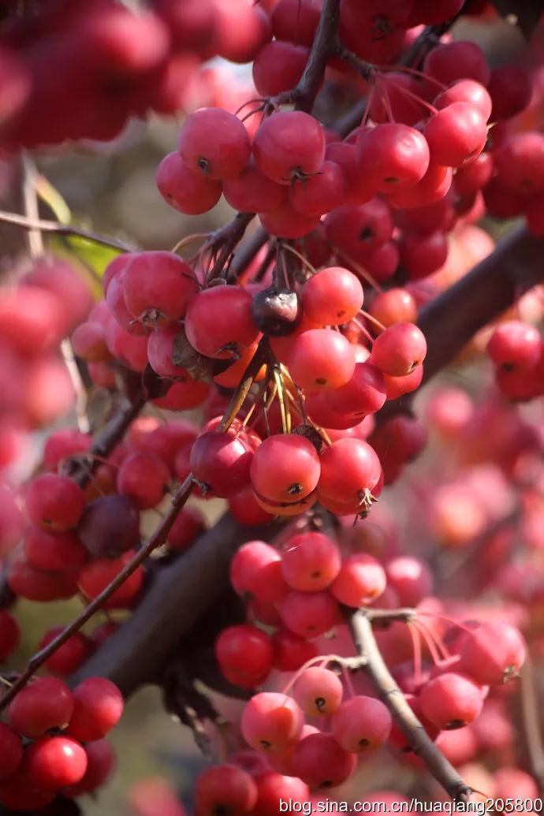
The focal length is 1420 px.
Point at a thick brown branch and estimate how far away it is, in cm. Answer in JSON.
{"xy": [171, 607], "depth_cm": 25.9}
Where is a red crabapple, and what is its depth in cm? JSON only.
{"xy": [220, 322], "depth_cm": 19.5}
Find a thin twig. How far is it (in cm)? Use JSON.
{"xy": [404, 709], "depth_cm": 22.8}
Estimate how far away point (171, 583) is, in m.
0.260
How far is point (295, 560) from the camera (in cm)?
23.6
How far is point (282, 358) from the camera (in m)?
0.203
